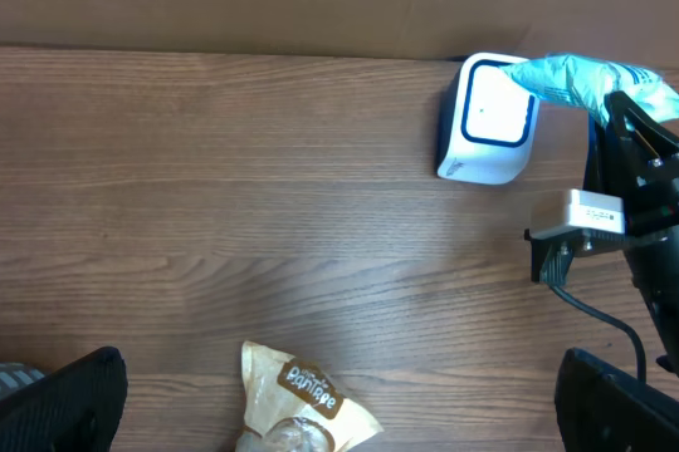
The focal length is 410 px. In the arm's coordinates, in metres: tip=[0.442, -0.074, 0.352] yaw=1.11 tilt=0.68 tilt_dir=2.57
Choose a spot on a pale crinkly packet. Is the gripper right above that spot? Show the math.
Pale crinkly packet: pixel (303, 418)
Where the gripper would land: (304, 330)
Error right in the image ≈ 0.001 m
Error up in the image ≈ -0.080 m
Image right, in the arm's axes = (cos(yaw), sin(yaw)) = (cos(1.11), sin(1.11)) = (0.445, 0.896)
Image up, in the arm's axes = (-sin(yaw), cos(yaw)) = (-0.896, 0.445)
Move = error right × image right + error up × image up = 0.001 × (0.445, 0.896) + (-0.080) × (-0.896, 0.445) = (0.072, -0.035) m
Goal = tip + move = (0.442, -0.074) + (0.072, -0.035) = (0.514, -0.109) m
Length of the move = √(0.072² + (-0.035)²) = 0.080 m
Lined up (within 0.02 m)? 0.080 ≥ 0.02, so no
